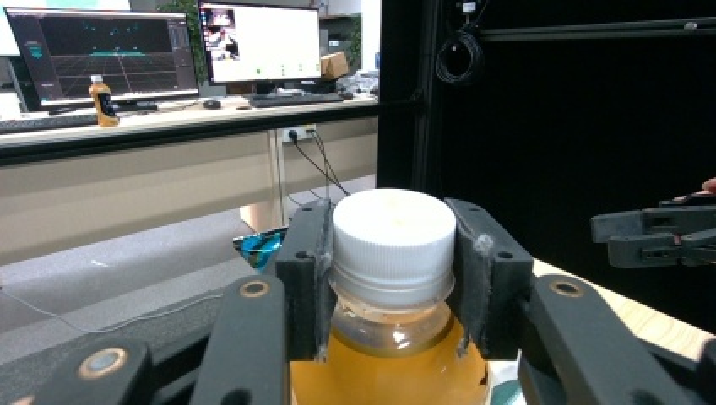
Operator: does pixel (617, 54) sit further than 0.6 metres away from the lens
A: Yes
B: No
Robot: A
Operator: How far away from the viewer does pixel (225, 172) sit?
A: 0.98 metres
B: 0.62 metres
C: 1.54 metres
Robot: C
Operator: the depth at pixel (301, 137)?
A: 0.67 metres
B: 1.66 metres
C: 1.05 metres
D: 2.62 metres
Robot: B
Operator: distance from camera to pixel (183, 274)?
A: 0.88 metres
B: 3.39 metres
C: 1.73 metres
Robot: C
Operator: What is the Euclidean distance between pixel (176, 112) and pixel (225, 172)?
A: 0.57 metres
B: 0.33 metres
C: 0.11 metres
D: 0.19 metres
Robot: B
Operator: How far is it from pixel (617, 54) over to pixel (301, 137)?
A: 0.20 metres
B: 0.36 metres
C: 0.65 metres
D: 1.18 metres
Robot: D
